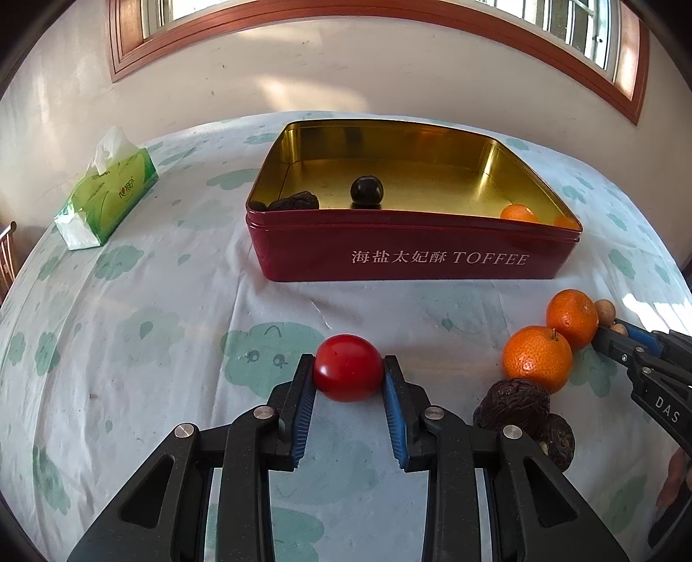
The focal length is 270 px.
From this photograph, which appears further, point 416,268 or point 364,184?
point 364,184

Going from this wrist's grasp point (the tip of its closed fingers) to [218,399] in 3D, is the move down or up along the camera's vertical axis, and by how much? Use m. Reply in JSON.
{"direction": "down", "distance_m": 0.020}

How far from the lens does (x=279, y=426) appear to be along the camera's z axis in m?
0.071

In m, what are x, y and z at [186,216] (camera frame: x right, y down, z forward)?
(-0.152, -0.072, 0.211)

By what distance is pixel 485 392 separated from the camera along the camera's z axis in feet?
0.394

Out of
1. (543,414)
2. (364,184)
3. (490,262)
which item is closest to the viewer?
(543,414)

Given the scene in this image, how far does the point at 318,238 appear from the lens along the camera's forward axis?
13.8 centimetres

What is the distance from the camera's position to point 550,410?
0.109 metres

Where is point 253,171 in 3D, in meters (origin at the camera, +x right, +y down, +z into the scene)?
(-0.103, -0.133, 0.259)

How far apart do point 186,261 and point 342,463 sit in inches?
6.82

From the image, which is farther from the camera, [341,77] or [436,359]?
[341,77]

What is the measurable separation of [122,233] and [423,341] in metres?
0.301

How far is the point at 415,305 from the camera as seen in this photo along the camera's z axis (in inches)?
6.07

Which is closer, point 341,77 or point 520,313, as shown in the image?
point 520,313

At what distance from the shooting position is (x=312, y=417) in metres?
0.115

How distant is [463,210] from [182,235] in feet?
0.822

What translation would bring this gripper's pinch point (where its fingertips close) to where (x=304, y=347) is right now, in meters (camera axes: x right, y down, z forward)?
(-0.022, -0.006, 0.007)

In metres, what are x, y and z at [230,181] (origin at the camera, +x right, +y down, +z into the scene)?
(-0.125, -0.119, 0.248)

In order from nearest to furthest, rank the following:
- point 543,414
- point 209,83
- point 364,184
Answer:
point 543,414 < point 364,184 < point 209,83

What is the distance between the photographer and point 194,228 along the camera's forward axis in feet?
0.655

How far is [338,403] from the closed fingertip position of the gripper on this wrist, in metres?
0.021

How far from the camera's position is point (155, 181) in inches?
10.48

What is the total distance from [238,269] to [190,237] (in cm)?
6.8

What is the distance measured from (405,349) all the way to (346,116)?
42.3cm

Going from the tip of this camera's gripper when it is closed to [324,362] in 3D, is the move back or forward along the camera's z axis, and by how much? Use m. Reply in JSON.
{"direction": "back", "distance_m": 0.027}

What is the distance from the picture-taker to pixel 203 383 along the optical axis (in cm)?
12.1

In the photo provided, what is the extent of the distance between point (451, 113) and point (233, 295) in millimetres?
607
